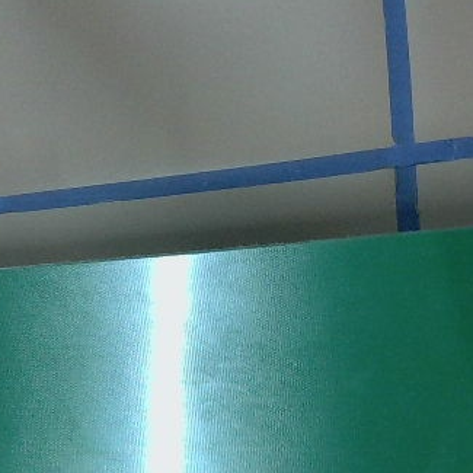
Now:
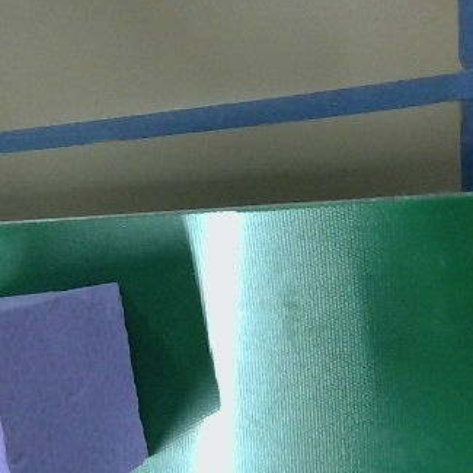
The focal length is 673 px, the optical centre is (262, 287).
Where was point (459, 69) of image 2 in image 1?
[391, 144]
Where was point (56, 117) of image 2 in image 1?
[64, 182]
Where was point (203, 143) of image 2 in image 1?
[190, 202]
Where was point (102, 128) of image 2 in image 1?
[104, 191]
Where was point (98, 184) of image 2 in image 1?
[100, 237]
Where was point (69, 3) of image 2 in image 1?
[77, 91]
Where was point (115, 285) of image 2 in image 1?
moved
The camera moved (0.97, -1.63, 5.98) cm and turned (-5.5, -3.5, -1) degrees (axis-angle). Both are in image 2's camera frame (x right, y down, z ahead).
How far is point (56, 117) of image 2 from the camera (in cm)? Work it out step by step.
In image 1: (64, 182)
Lens distortion: small
With the camera's turn undone = (64, 182) rotated by (5.5, 3.5, 1) degrees = (107, 114)
Parallax in x = 107 - 56 = 51 px
Pixels from centre = 107 - 262 = -155 px
Depth = (focal length · move right - pixels from centre · move ahead) / parallax = (673 · 0.97 - (-155) · 5.98) / 51 = (652.81 - (-926.9)) / 51 = 1579.71 / 51 = 31.0 cm
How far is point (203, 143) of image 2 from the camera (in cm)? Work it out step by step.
In image 1: (190, 202)
Lens distortion: small
With the camera's turn undone = (190, 202) rotated by (5.5, 3.5, 1) degrees = (233, 135)
Parallax in x = 233 - 203 = 30 px
Pixels from centre = 233 - 262 = -29 px
Depth = (focal length · move right - pixels from centre · move ahead) / parallax = (673 · 0.97 - (-29) · 5.98) / 30 = (652.81 - (-173.42)) / 30 = 826.23 / 30 = 27.5 cm
